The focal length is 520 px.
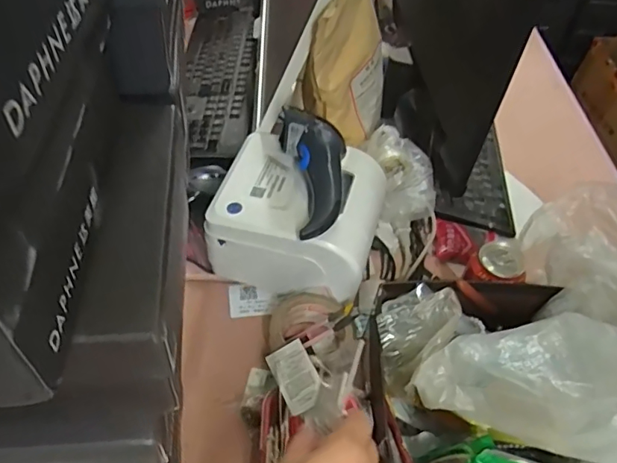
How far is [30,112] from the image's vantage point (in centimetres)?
13.5

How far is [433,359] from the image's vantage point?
1.522 ft

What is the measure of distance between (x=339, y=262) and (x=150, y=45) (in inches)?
13.80

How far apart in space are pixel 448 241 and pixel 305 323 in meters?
0.24

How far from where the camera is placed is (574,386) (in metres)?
0.39

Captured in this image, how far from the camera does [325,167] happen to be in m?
0.58

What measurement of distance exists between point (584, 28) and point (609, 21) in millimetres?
70

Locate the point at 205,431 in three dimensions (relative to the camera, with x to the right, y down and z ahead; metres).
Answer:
(-0.111, 0.216, 0.550)

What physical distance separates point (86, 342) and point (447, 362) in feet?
1.09

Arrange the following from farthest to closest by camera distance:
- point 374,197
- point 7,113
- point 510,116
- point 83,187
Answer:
point 510,116 → point 374,197 → point 83,187 → point 7,113

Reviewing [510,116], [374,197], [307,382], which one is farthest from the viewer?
[510,116]

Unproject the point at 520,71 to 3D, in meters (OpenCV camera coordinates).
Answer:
(0.391, -0.294, 0.979)

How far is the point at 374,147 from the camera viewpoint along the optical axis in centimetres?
74.4

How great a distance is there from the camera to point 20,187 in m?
0.14

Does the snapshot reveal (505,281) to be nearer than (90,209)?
No

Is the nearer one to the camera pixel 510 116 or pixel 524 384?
pixel 524 384

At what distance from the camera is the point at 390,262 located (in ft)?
2.36

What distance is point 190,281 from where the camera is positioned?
2.228ft

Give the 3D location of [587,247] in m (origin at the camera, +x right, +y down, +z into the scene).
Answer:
(0.290, 0.018, 0.543)

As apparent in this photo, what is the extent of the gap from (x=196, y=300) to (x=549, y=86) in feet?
2.46

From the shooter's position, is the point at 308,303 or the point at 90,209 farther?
the point at 308,303

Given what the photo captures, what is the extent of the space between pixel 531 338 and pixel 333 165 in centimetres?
28.5

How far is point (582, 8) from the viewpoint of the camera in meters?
1.60
